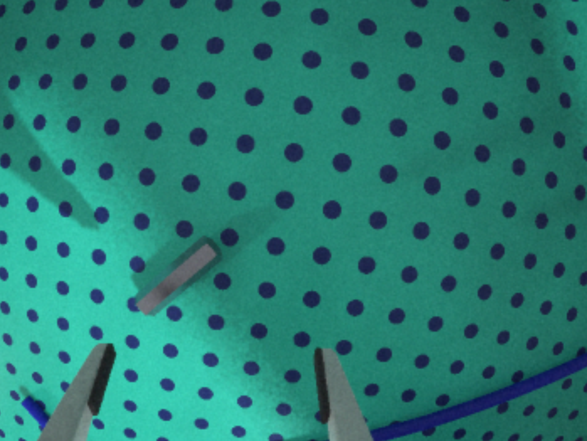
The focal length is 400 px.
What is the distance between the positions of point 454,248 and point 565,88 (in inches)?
2.70

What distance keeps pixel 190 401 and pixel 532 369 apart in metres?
0.126

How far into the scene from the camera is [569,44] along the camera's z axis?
0.106m

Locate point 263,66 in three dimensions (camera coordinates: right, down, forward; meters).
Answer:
(-0.008, -0.044, 0.109)

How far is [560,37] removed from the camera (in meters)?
0.106

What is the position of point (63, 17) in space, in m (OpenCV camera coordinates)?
(-0.072, -0.070, 0.105)

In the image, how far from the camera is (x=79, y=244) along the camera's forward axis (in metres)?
0.117

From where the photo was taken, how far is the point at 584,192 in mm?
113

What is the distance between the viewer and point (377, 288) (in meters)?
0.119

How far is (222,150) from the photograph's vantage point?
0.113 m

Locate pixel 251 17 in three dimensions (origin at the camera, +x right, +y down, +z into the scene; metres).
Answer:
(-0.011, -0.060, 0.107)

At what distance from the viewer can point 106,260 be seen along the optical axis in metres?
0.117

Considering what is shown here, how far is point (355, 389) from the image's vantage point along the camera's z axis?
0.124 meters

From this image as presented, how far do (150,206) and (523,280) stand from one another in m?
0.122

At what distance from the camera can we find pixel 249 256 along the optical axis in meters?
0.117
